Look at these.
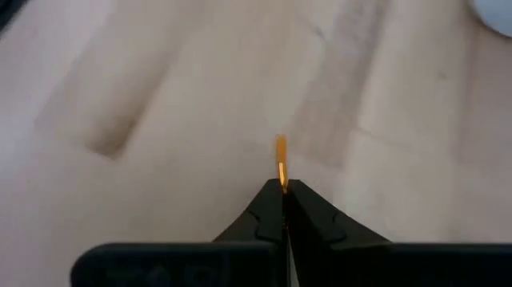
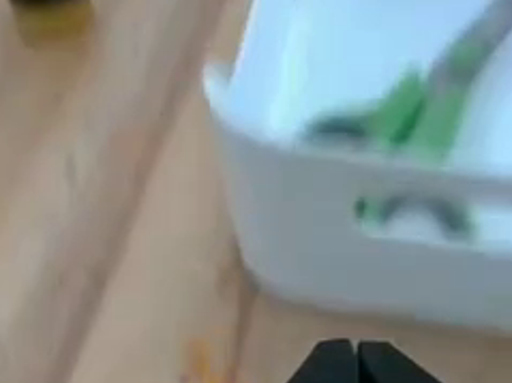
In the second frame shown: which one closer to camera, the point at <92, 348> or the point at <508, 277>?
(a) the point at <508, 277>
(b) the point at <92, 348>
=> a
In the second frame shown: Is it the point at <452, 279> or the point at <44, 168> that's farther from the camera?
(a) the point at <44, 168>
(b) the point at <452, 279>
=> a
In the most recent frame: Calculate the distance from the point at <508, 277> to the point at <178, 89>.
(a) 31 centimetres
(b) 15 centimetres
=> b
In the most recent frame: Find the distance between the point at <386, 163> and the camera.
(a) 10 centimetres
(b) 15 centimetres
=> b
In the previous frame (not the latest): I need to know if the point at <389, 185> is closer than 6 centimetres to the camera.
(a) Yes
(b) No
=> b
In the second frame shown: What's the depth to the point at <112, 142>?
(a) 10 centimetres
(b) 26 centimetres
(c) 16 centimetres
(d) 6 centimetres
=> b
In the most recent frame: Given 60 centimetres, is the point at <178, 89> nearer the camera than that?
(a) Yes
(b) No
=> a
